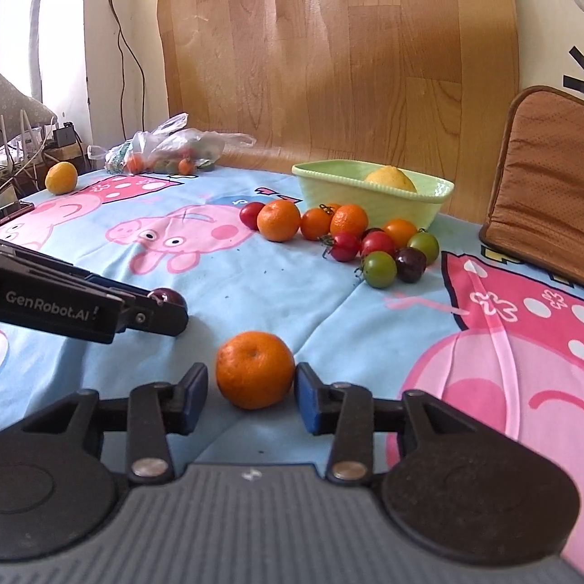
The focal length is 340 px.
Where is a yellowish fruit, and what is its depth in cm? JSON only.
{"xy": [62, 176], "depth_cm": 52.5}
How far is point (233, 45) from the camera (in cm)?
55.4
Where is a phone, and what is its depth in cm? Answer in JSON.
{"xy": [2, 215], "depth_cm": 45.0}
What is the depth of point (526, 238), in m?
0.317
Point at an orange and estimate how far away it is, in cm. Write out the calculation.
Location: (278, 219)
Edge pixels: (257, 220), (300, 220)
Size in the image = 300 - 257 = 43 px
Physical size ~ 4.0 cm
Distance = focal length * physical size / size in the image = 340 * 4.0 / 43 = 31.6 cm
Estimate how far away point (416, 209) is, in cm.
28.3
